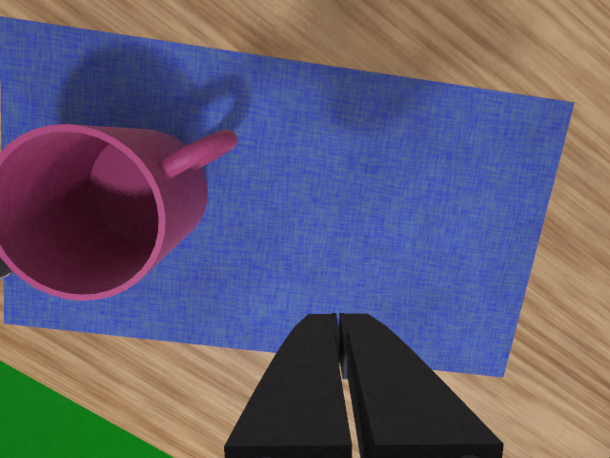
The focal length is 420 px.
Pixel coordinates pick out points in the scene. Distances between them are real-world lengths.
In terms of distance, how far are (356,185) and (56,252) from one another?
187 millimetres

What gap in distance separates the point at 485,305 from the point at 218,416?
8.72 inches

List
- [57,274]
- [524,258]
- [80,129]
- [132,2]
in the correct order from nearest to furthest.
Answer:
1. [80,129]
2. [57,274]
3. [132,2]
4. [524,258]

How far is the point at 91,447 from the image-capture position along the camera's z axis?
137.8 centimetres

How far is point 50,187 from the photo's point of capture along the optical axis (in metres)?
0.233

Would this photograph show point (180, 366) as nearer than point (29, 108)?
No

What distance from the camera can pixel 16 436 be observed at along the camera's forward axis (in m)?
1.361

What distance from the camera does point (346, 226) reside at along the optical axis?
0.296 meters

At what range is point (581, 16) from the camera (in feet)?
0.891

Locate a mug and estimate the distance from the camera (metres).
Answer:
(99, 204), 0.283 metres

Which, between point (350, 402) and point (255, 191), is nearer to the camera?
point (255, 191)

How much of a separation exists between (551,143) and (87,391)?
0.383 metres

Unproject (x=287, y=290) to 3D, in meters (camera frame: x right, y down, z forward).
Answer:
(-0.013, 0.045, 0.305)

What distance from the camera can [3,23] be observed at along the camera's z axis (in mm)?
261

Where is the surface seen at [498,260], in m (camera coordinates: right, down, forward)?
(0.142, 0.023, 0.305)

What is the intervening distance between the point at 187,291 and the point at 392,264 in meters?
0.150

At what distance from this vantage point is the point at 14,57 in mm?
266

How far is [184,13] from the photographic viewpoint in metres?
0.264
